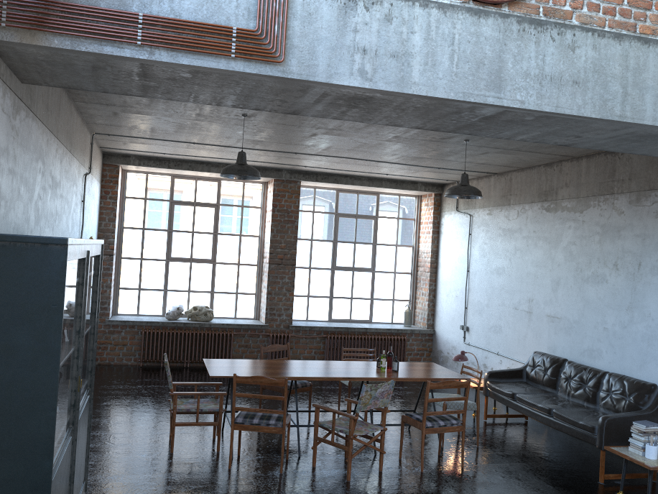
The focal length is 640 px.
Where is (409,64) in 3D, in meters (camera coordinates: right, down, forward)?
(0.55, -1.25, 4.36)

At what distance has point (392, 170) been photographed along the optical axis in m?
11.8

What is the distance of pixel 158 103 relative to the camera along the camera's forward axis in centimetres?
726

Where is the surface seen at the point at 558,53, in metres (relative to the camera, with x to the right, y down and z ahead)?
(1.68, -1.42, 4.67)

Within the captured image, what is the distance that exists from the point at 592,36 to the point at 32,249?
411 cm

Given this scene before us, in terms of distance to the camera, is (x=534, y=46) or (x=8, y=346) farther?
(x=534, y=46)

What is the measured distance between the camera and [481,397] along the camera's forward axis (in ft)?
35.9

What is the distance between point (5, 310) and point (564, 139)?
4598mm

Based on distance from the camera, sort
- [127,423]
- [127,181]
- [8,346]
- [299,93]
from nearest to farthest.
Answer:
[8,346] → [299,93] → [127,423] → [127,181]

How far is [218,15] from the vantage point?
4018mm

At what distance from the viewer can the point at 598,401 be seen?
7.95 metres

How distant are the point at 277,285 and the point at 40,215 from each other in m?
7.04

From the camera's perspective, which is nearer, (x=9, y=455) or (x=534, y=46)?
(x=9, y=455)

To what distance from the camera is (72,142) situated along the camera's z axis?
762cm

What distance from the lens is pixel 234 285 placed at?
518 inches

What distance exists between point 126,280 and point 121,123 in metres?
4.74

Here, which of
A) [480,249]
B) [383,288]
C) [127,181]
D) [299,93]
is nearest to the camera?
[299,93]

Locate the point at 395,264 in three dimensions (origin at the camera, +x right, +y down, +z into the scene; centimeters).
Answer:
(146, 39, 1406)

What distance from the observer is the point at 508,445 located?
8.15 meters

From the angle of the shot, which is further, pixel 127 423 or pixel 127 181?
pixel 127 181

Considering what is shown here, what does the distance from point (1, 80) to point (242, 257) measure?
918cm

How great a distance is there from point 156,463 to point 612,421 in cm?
487

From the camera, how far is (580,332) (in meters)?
8.91
